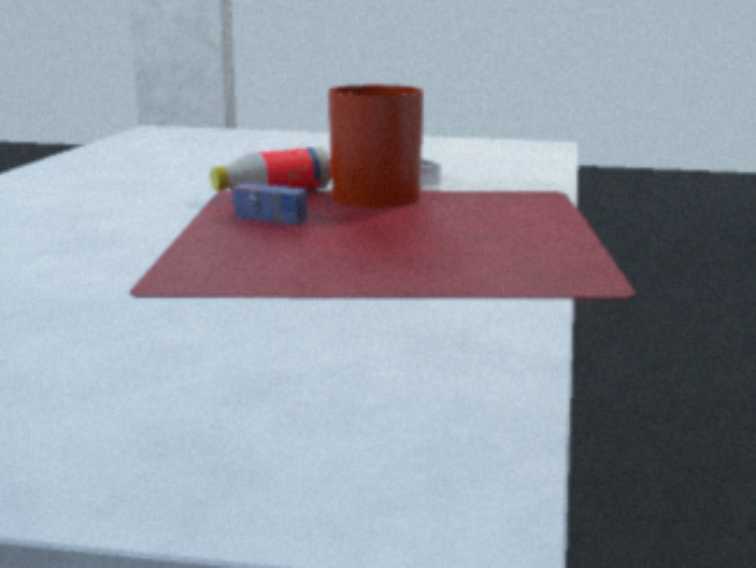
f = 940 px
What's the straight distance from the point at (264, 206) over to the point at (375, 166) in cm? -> About 14.1 centimetres
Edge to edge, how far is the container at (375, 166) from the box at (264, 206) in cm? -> About 7.8 centimetres
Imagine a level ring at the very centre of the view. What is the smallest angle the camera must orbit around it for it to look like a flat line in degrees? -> About 19°
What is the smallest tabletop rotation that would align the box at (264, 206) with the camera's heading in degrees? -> About 64°
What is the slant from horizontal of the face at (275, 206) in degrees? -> About 89°
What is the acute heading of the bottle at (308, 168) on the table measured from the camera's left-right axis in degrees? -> About 29°
